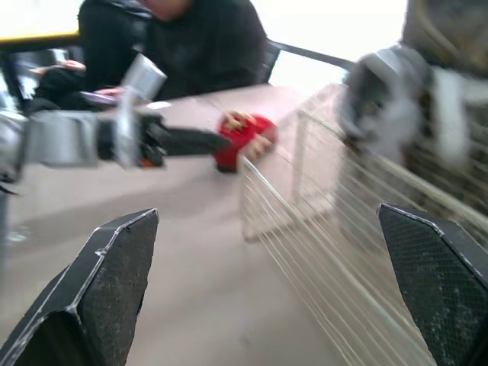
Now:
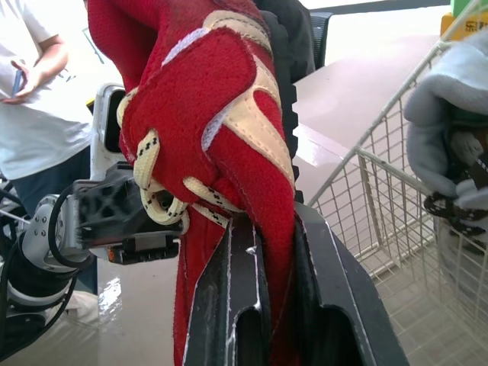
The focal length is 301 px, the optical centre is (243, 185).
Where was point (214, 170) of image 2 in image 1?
moved
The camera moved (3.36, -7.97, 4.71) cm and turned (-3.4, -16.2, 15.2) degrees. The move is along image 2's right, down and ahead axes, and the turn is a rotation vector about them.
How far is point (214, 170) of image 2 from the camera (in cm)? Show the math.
In image 1: it moved, so can't triangulate
Depth by eye ≈ 7.9 cm
